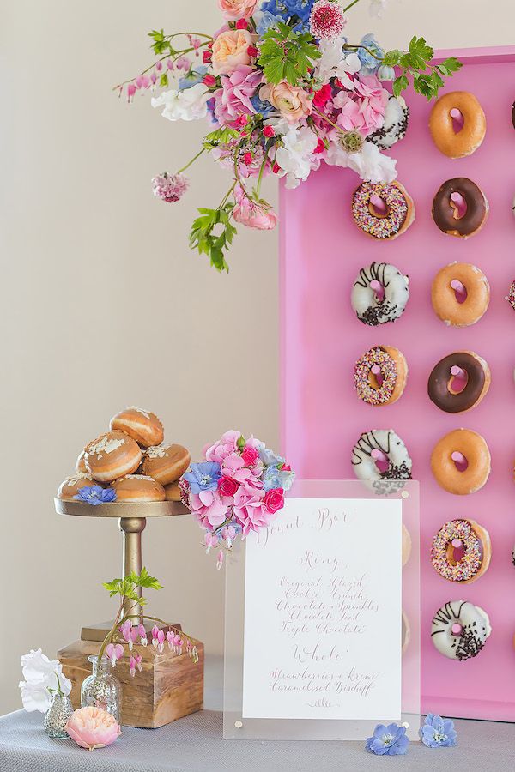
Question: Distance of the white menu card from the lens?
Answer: 1.79m

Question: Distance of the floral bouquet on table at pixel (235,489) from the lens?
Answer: 1.78m

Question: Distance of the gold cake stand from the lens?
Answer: 1.90m

